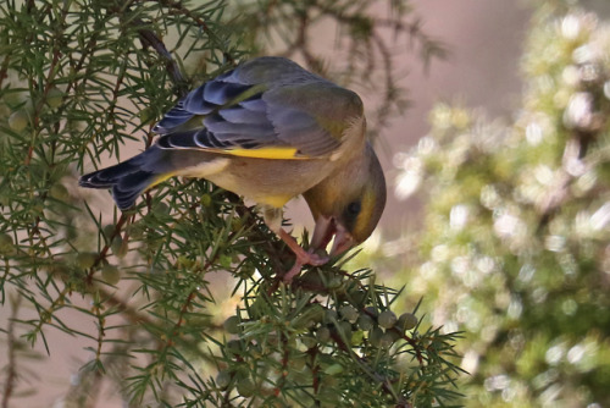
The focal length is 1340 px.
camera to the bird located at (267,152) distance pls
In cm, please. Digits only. 52.4
